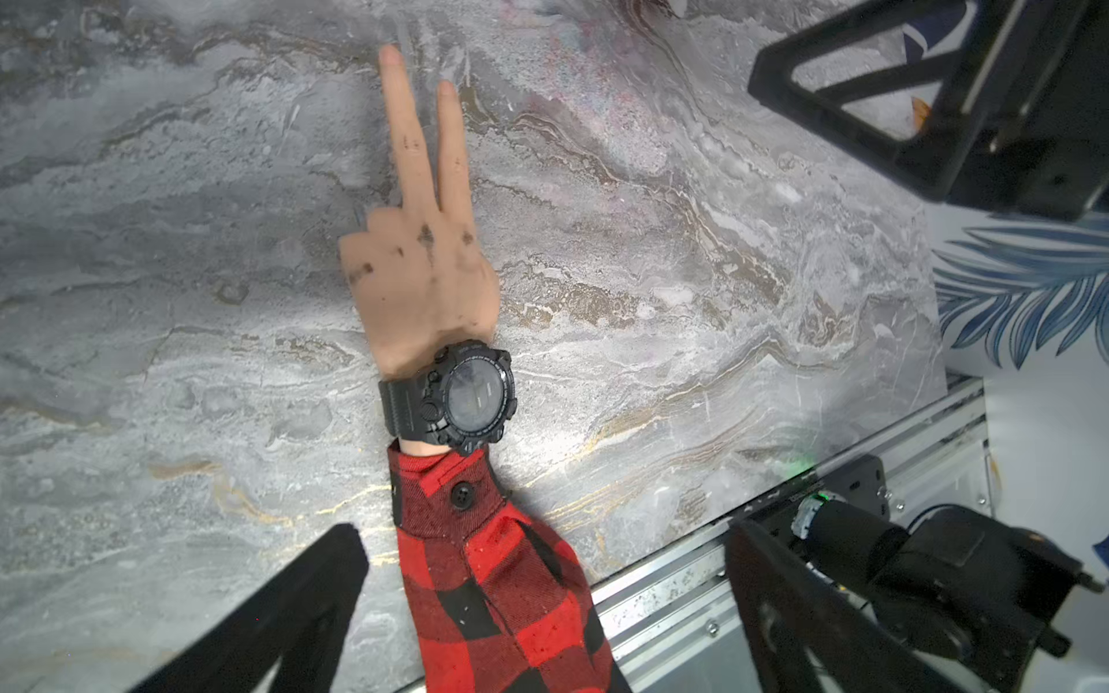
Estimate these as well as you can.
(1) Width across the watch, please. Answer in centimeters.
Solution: 6.7
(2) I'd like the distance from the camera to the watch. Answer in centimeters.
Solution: 19.2
